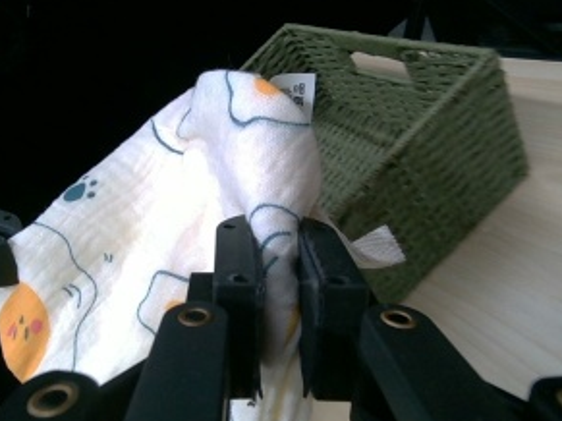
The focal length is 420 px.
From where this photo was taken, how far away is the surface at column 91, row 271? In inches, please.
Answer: 6.2 in.
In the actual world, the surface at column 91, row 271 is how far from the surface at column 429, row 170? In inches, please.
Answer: 9.0 in.
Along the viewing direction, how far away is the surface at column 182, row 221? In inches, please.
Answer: 6.0 in.
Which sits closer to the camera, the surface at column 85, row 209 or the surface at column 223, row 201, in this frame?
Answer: The surface at column 223, row 201.
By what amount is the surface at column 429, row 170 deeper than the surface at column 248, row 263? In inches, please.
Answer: 8.5 in.
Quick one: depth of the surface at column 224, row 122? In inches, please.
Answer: 5.3 in.
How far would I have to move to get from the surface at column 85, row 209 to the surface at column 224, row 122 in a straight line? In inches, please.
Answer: 2.9 in.
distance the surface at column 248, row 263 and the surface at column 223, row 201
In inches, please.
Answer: 2.2 in.
